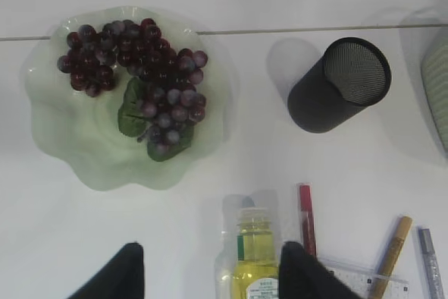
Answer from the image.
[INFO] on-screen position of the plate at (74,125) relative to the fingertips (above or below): above
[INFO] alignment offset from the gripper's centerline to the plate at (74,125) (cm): left by 16.0, down by 3.7
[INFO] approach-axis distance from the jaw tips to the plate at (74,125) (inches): 13.0
